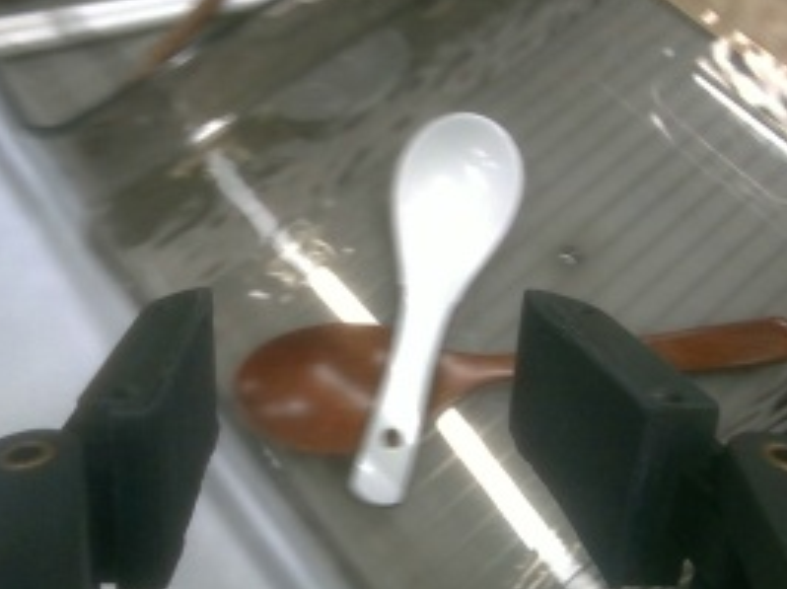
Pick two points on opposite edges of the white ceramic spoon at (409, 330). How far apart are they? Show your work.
Actual size ≈ 13.4 cm
Endpoints: (355, 494), (480, 118)
Apparent size = √((480 − 355)² + (494 − 118)²) = 396 px
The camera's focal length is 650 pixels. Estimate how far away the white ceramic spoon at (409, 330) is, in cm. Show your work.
Depth = focal length × actual size ÷ apparent size = 650 × 13.4 ÷ 396 = 22.0 cm
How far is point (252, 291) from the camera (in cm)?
23.2
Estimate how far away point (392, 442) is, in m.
0.196
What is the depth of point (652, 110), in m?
0.252
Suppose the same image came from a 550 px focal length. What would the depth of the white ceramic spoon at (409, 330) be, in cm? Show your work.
Depth = focal length × actual size ÷ apparent size = 550 × 13.4 ÷ 396 = 18.6 cm
